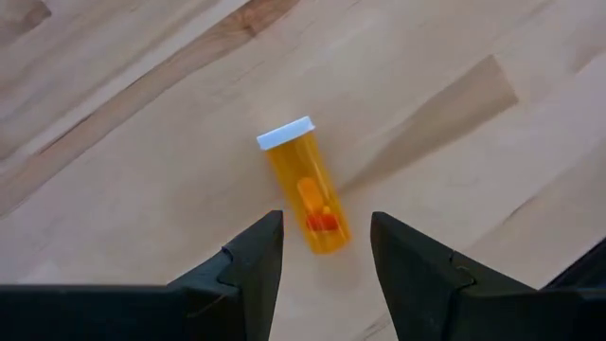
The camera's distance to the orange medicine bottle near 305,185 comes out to 151 mm.
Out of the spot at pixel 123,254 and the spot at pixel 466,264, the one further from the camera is the spot at pixel 123,254.
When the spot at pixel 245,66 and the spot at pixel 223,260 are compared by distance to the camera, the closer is the spot at pixel 223,260.
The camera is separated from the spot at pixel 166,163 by 159 mm.
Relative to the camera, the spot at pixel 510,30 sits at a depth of 175 mm.
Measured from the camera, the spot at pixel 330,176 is 170 mm away.
